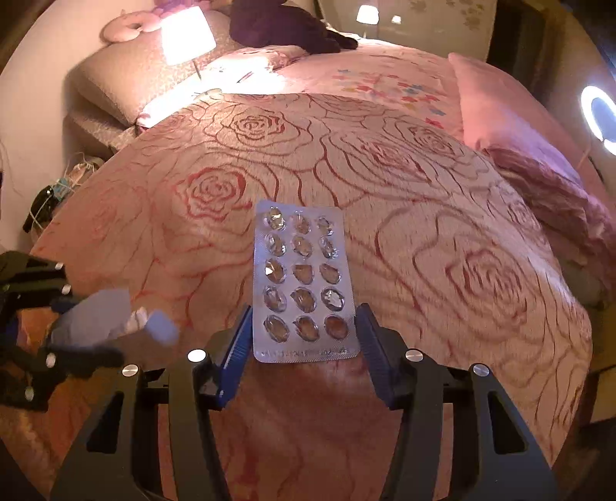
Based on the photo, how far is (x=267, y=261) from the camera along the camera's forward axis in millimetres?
139

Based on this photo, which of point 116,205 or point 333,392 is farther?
point 116,205

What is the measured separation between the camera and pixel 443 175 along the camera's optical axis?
20.4cm

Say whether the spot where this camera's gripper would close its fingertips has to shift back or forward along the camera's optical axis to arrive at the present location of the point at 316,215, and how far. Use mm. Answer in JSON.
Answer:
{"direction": "forward", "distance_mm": 28}

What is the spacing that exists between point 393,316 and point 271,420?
8.7 centimetres

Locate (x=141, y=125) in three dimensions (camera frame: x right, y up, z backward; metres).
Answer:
(-0.589, 0.459, -0.604)

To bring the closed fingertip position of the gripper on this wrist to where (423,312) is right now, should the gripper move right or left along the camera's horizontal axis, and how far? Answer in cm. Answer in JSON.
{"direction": "right", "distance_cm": 6.8}

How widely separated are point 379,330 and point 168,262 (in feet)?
0.46

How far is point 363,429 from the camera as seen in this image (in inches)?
3.73

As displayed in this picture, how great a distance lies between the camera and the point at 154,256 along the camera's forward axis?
0.486ft

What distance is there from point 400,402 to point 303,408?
0.200ft

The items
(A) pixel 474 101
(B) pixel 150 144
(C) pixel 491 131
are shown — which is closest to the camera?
(B) pixel 150 144

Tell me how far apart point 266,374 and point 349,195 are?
0.432ft

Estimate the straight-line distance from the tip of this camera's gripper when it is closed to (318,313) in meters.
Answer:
0.009

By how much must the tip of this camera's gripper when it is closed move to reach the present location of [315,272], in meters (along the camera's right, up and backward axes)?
(0.005, 0.026, -0.006)

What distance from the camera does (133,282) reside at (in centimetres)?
13.8

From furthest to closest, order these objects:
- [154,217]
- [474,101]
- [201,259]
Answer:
[474,101] → [154,217] → [201,259]

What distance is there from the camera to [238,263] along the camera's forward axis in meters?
0.14

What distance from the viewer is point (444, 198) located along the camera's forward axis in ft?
0.56

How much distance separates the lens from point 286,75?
2.300 ft

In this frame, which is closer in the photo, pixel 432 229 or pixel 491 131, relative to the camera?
pixel 432 229

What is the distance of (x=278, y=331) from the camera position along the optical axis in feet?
0.39

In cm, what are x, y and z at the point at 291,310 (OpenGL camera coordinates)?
(-0.7, -3.0, -12.4)

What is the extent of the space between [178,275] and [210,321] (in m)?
0.04

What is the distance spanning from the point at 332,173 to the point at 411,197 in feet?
0.22

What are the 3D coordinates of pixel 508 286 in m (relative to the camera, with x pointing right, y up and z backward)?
(0.152, -0.024, -0.128)

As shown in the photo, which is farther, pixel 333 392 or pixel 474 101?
pixel 474 101
